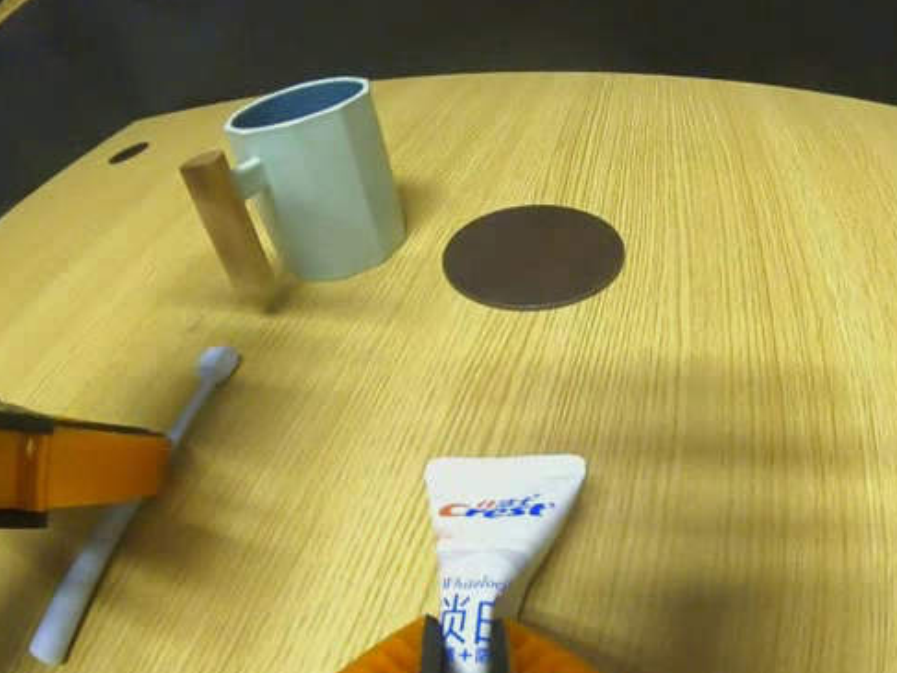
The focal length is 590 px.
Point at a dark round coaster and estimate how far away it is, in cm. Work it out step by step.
Position in the image: (536, 253)
Opposite edges: (442, 257), (623, 257)
Span in the image = 623 - 442 = 181 px
Actual span ~ 8.8 cm
Depth = focal length * actual span / span in the image = 590 * 8.8 / 181 = 28.7 cm
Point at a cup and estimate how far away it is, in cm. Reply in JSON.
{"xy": [308, 142], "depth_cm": 23.5}
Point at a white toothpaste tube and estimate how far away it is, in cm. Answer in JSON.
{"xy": [496, 496], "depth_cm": 17.5}
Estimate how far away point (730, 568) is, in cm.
16.0
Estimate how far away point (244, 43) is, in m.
0.520
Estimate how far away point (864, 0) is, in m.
0.295
